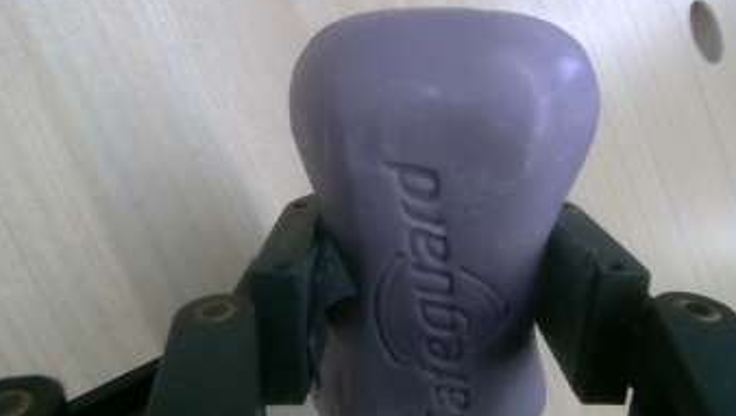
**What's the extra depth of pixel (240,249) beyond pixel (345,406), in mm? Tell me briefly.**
By about 68 mm.

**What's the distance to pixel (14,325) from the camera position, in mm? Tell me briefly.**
Its depth is about 123 mm.

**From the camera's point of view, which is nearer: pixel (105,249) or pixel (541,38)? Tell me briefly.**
Pixel (541,38).

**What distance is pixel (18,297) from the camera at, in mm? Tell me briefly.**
The camera is 124 mm from pixel (18,297).

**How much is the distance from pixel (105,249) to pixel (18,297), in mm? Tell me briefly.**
Roughly 22 mm.

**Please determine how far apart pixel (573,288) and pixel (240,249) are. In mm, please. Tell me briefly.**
roughly 109 mm

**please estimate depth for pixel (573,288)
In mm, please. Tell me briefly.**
Approximately 75 mm.

